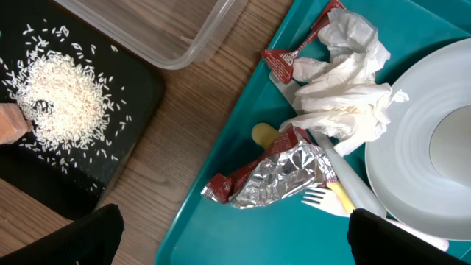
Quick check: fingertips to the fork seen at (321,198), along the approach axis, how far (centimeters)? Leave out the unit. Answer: 12.3
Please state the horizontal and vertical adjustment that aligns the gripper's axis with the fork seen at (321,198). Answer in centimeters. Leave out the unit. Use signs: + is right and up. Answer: (8.9, -9.8)
